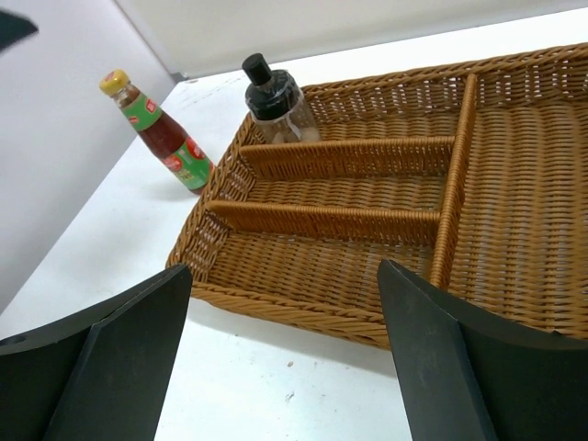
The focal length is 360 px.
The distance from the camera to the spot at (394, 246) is 34.1 centimeters.
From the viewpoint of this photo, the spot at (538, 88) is 34.9 centimeters away.
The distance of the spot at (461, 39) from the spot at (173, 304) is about 53.2 centimeters.
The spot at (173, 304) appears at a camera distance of 12.7 centimeters.
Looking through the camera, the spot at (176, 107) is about 74.4 centimeters away.
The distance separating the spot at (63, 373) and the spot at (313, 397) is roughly 26.8 centimeters.
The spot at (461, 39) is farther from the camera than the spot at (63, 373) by 42.0 centimeters.
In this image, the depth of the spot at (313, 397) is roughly 30.2 centimeters.
